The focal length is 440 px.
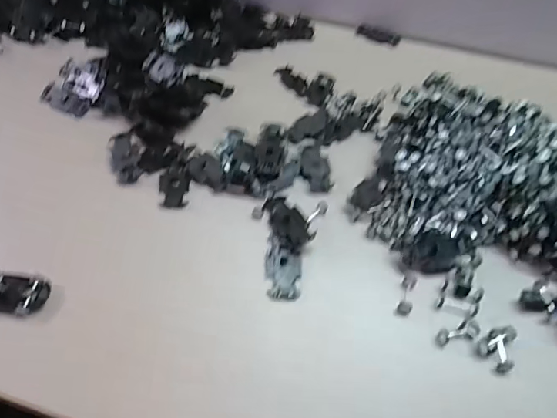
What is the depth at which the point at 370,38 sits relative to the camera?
0.662m

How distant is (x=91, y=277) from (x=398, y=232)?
27.2 cm

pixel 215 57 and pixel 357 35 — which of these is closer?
pixel 215 57

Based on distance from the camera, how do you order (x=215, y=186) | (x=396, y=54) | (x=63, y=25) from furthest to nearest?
(x=396, y=54) → (x=63, y=25) → (x=215, y=186)

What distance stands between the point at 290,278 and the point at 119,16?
1.510 feet

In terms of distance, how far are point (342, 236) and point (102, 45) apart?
1.342 feet

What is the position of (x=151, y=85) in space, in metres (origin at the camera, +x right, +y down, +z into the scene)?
(-0.141, -0.137, 0.482)

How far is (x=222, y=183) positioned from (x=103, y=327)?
170 millimetres

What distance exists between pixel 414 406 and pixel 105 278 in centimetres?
26.7

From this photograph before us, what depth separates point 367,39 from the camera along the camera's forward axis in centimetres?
66.3

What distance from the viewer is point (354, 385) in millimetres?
351

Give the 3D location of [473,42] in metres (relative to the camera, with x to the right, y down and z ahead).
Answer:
(0.453, -0.388, 1.068)

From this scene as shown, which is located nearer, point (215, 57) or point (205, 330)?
point (205, 330)

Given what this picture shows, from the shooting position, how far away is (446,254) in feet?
1.321

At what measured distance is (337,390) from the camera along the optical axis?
349 millimetres

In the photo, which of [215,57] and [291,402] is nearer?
[291,402]

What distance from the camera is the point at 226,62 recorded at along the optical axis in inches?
22.84

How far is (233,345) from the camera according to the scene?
363 mm

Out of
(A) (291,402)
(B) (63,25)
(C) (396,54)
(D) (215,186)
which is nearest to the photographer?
(A) (291,402)

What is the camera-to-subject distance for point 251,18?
2.144 feet

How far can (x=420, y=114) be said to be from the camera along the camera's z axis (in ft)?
1.706

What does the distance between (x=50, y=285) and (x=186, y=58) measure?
0.359m

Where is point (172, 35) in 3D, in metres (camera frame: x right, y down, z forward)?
(-0.149, -0.242, 0.611)
